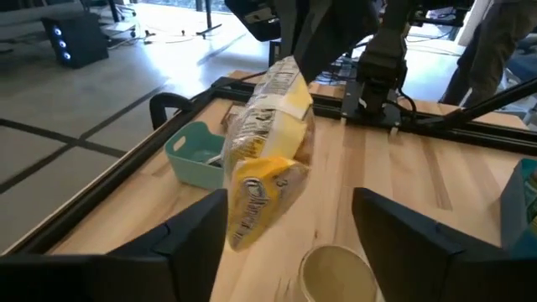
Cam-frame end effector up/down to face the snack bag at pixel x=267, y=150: Up.
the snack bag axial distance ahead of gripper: 0.027 m.
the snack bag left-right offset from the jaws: 0.012 m to the left.
